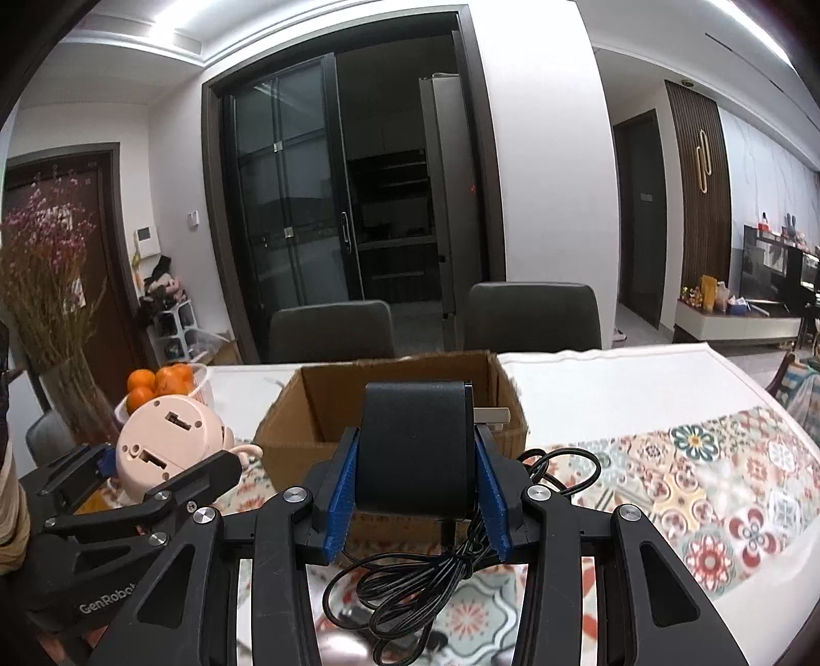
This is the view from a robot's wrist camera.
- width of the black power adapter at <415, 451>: 40 mm
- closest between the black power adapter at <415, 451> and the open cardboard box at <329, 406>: The black power adapter
